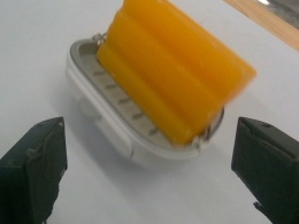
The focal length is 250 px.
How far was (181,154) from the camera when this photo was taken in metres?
0.17

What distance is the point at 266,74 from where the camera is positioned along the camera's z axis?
0.27 m

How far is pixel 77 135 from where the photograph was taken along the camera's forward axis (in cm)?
21.5

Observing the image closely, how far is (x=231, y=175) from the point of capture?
0.21m

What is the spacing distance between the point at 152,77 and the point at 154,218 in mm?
107

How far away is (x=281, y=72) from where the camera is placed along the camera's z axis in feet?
0.90

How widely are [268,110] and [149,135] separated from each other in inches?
5.35

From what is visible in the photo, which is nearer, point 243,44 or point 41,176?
point 41,176

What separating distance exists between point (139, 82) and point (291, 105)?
162 mm

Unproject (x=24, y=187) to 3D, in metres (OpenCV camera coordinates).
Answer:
(-0.034, 0.021, 0.064)

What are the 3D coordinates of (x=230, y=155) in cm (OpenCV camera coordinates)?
(7.0, 3.8, 22.3)

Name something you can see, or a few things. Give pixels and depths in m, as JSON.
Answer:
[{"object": "orange ribbed block", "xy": [176, 88], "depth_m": 0.172}, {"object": "white slotted dish", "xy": [115, 119], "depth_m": 0.179}]

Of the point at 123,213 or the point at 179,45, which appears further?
the point at 123,213

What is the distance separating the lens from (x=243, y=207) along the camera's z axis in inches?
7.95

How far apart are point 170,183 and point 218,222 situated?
0.04m

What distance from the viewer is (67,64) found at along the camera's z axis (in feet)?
0.64

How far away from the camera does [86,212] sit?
18.6 centimetres
